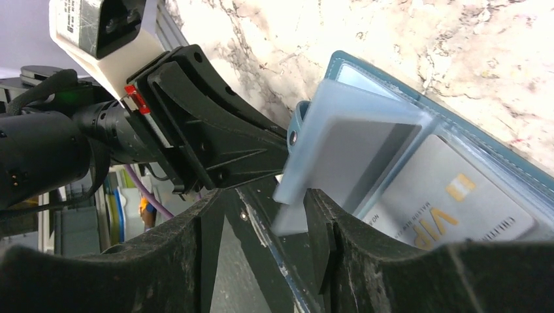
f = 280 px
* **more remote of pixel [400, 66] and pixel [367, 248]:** pixel [400, 66]
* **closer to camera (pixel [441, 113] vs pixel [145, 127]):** pixel [441, 113]
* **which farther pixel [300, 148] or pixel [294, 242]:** pixel [294, 242]
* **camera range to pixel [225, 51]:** 0.34 meters
